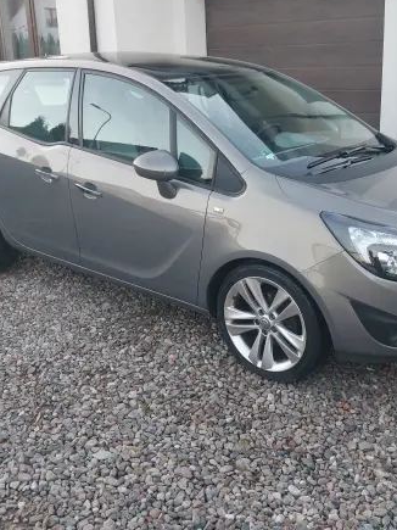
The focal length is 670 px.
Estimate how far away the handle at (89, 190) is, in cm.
387.2
